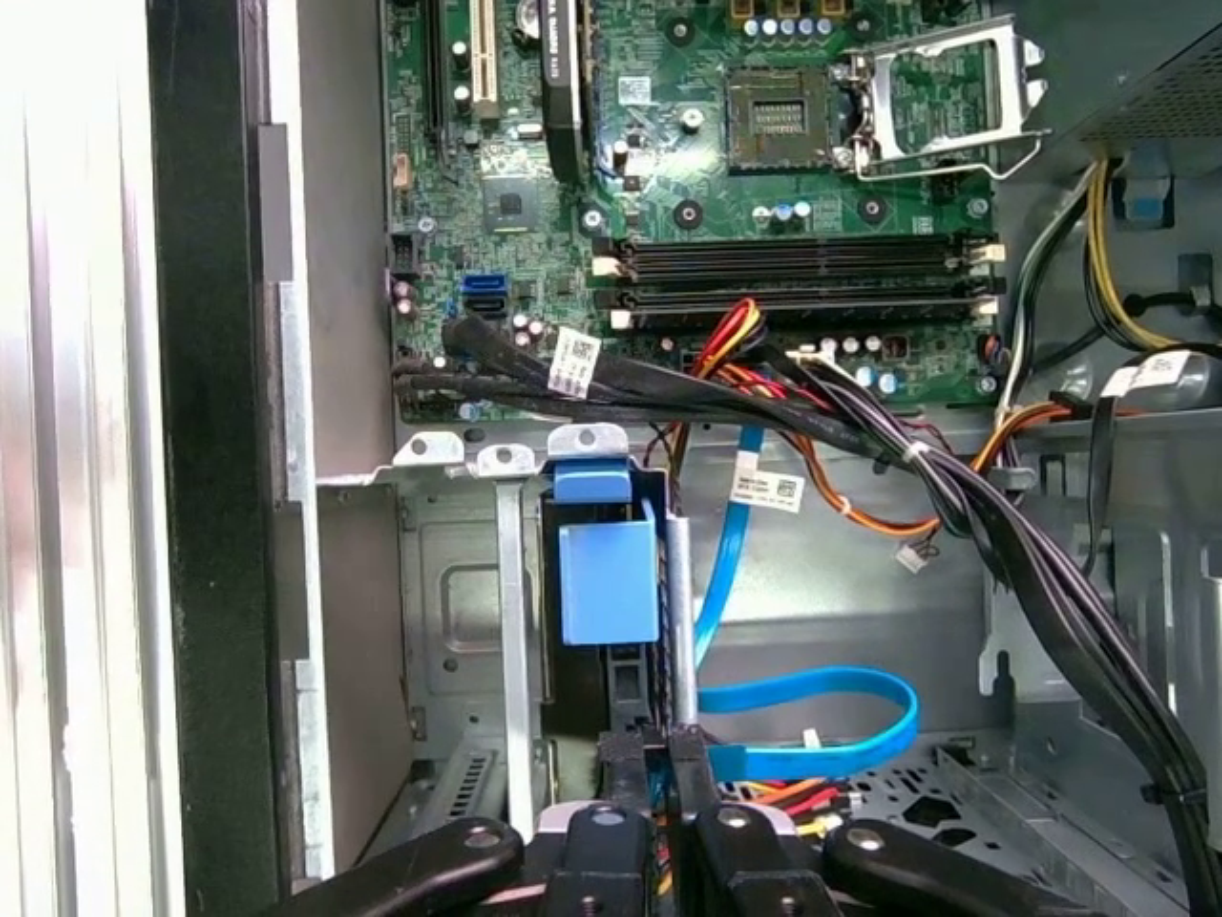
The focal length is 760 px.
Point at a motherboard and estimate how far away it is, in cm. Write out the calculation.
Location: (617, 170)
Opposite edges: (390, 203), (991, 203)
Apparent size = 991 - 390 = 601 px
Physical size ≈ 24.2 cm
Depth = focal length * physical size / apparent size = 760 * 24.2 / 601 = 30.6 cm
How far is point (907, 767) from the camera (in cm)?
31.2
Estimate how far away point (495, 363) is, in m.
0.247
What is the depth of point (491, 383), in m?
0.247
